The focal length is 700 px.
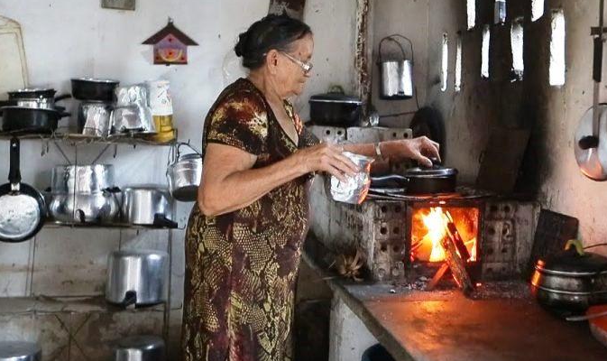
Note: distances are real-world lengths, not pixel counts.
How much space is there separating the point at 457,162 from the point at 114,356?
2.13m

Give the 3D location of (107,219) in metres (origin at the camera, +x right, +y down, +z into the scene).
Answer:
(-1.06, 0.21, 3.79)

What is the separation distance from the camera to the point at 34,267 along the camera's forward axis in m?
4.08

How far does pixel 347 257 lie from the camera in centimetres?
306

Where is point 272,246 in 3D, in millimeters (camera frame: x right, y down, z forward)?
(-101, 218, 2309)

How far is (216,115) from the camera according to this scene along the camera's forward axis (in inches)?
86.4

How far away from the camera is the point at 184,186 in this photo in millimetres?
3724

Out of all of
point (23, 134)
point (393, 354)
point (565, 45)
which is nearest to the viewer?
point (393, 354)

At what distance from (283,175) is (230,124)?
0.80 ft

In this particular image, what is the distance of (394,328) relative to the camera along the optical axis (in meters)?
2.27

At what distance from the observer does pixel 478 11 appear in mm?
3610

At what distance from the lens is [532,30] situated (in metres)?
3.02

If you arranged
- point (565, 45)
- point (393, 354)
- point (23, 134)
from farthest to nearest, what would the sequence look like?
point (23, 134)
point (565, 45)
point (393, 354)

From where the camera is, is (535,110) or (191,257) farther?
(535,110)

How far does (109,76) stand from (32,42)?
0.46m

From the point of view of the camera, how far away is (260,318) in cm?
233

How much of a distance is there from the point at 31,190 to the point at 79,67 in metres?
0.80

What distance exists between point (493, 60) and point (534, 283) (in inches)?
51.9

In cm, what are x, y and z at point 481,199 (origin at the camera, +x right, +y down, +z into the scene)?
(74, 8, 294)

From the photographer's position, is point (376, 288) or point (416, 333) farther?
point (376, 288)

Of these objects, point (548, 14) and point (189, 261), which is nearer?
point (189, 261)

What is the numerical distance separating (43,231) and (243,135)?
93.2 inches

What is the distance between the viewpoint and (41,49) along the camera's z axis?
396cm
